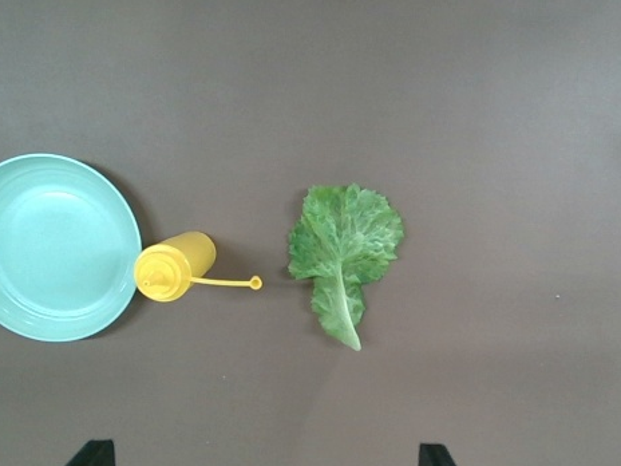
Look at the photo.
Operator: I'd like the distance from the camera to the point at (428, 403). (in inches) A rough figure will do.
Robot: about 23 inches
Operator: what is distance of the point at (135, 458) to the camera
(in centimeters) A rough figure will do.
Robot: about 58 centimeters
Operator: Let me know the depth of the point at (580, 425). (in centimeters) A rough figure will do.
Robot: about 58 centimeters
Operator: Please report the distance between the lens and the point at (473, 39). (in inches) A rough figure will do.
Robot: about 21 inches
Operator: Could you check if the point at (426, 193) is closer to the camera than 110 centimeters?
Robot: yes
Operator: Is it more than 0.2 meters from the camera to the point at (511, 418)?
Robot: yes
